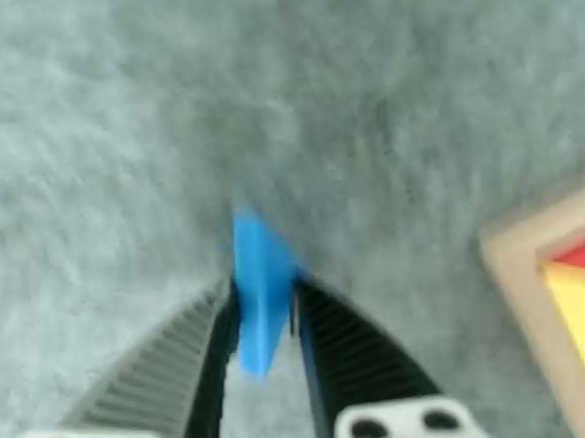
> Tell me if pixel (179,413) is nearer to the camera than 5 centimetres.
No
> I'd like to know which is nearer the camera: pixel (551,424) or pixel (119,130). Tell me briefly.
Closer: pixel (119,130)
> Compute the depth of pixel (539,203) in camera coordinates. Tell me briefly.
10.4 centimetres or so.
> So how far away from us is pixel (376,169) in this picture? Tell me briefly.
I'd estimate 10.0 centimetres.
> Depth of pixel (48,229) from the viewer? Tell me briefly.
The depth is 10.9 centimetres.
